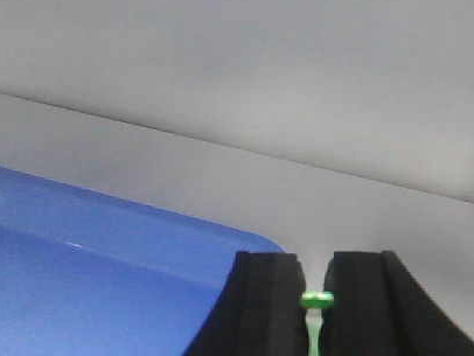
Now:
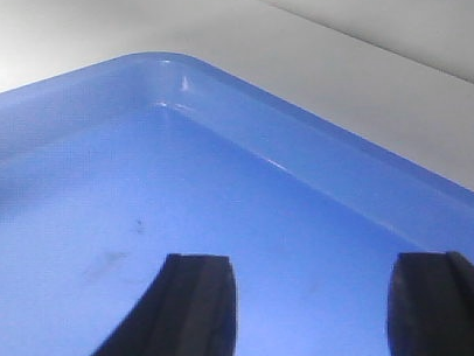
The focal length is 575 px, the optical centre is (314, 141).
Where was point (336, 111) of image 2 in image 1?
[65, 175]
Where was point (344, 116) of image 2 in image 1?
[73, 177]
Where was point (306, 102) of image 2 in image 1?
[36, 172]
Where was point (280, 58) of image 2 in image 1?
[12, 139]
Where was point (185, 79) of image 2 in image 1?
out of view
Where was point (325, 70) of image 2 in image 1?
[57, 144]
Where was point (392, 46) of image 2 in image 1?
[123, 116]
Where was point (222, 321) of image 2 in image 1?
on the gripper
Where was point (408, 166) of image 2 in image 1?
[113, 202]
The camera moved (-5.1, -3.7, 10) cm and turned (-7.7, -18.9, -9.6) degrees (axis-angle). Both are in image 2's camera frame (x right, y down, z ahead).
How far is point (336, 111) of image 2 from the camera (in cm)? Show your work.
Same point in image 1: (65, 175)
Lens distortion: small
With the camera's turn undone = (65, 175) rotated by (7.7, 18.9, 9.6) degrees = (272, 74)
Parallax in x = 272 - 336 = -64 px
Pixels from centre = 272 - 314 = -42 px
Depth = (focal length · move right - pixels from centre · move ahead) / parallax = (575 · (-5.1) - (-42) · 10) / (-64) = (-2932.5 - (-420)) / (-64) = -2512.5 / (-64) = 39.3 cm
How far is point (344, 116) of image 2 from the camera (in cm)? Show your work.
Same point in image 1: (73, 177)
Lens distortion: small
With the camera's turn undone = (73, 177) rotated by (7.7, 18.9, 9.6) degrees = (278, 77)
Parallax in x = 278 - 344 = -66 px
Pixels from centre = 278 - 314 = -36 px
Depth = (focal length · move right - pixels from centre · move ahead) / parallax = (575 · (-5.1) - (-36) · 10) / (-66) = (-2932.5 - (-360)) / (-66) = -2572.5 / (-66) = 39.0 cm
